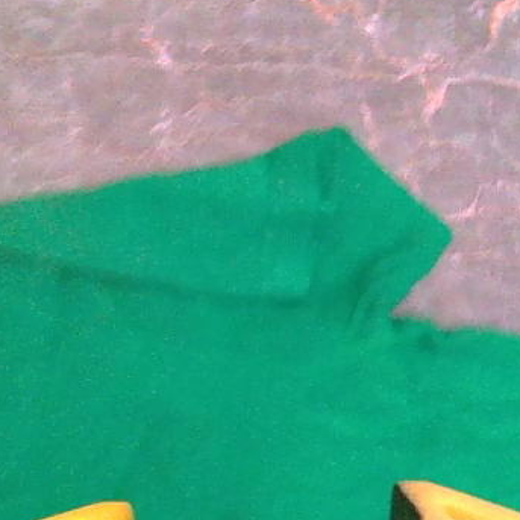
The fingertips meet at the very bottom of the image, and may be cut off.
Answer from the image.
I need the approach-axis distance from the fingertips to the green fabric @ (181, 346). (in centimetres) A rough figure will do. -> roughly 14 cm
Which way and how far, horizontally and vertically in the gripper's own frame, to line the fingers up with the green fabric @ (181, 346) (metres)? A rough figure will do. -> 0.03 m to the left, 0.05 m down
